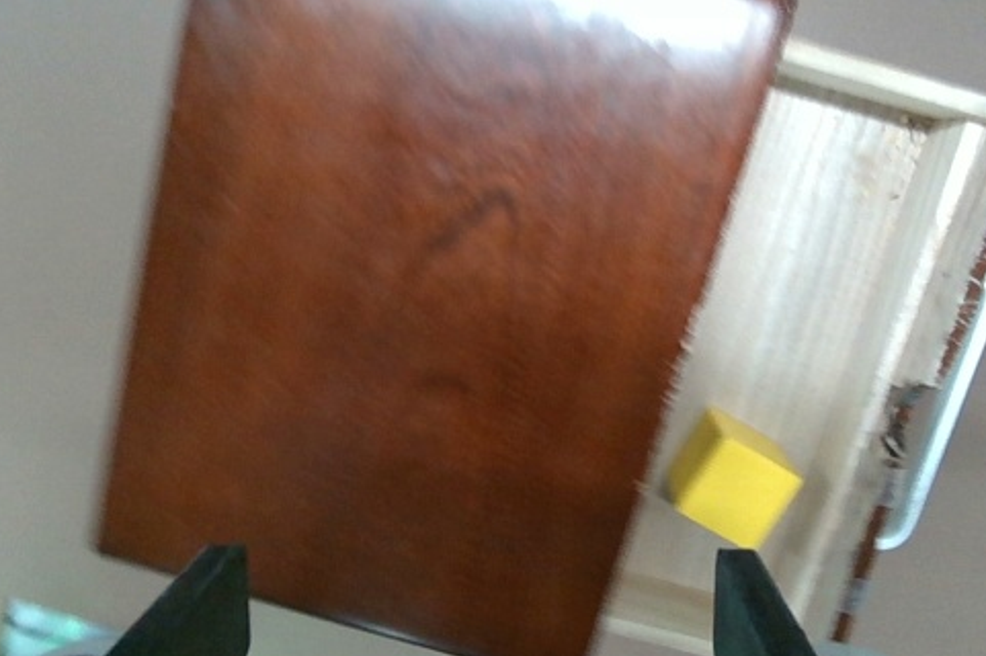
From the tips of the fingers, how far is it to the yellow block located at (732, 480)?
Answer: 27.4 cm
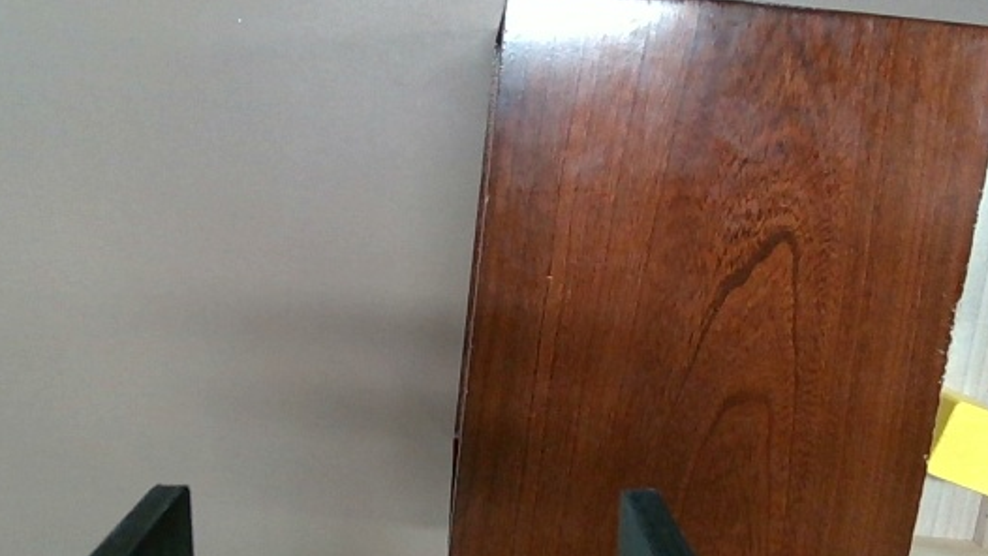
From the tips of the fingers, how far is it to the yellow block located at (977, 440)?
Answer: 42.7 cm
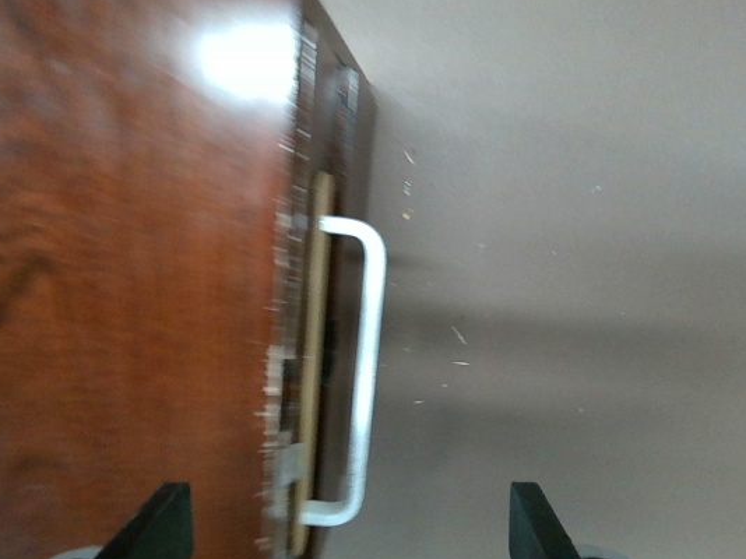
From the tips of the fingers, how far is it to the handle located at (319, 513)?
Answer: 12.8 cm
